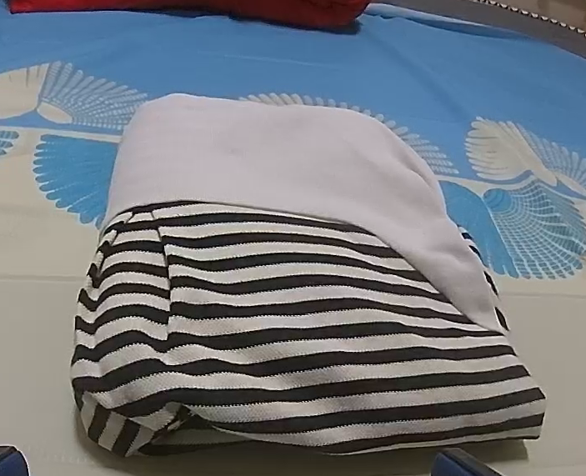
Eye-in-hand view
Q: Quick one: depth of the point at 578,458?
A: approximately 36.1 cm
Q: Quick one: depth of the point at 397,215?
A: approximately 40.9 cm
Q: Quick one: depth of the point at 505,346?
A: approximately 36.2 cm
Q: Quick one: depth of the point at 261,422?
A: approximately 28.3 cm
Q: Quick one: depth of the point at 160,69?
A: approximately 73.6 cm
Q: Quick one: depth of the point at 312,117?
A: approximately 44.8 cm
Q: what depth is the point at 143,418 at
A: approximately 26.8 cm
